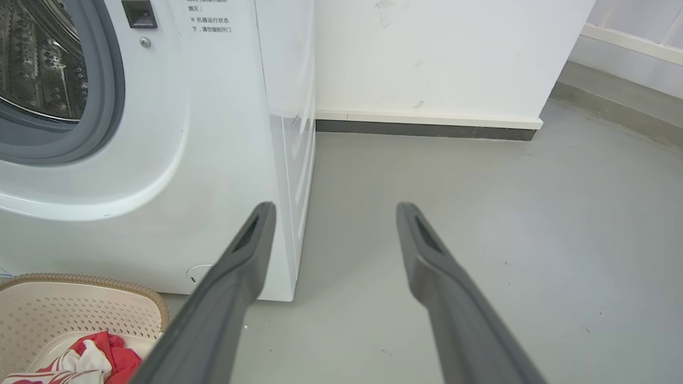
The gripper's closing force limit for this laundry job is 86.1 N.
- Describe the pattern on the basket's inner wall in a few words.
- Rows of small holes
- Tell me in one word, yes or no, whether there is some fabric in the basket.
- Yes
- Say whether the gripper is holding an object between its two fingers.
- No, nothing is held.
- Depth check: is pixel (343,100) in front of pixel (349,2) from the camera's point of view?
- No
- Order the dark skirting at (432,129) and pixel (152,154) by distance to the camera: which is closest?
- Pixel (152,154)
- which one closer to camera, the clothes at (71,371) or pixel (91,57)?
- Pixel (91,57)
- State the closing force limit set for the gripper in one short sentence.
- The closing force limit is 86.1 N.
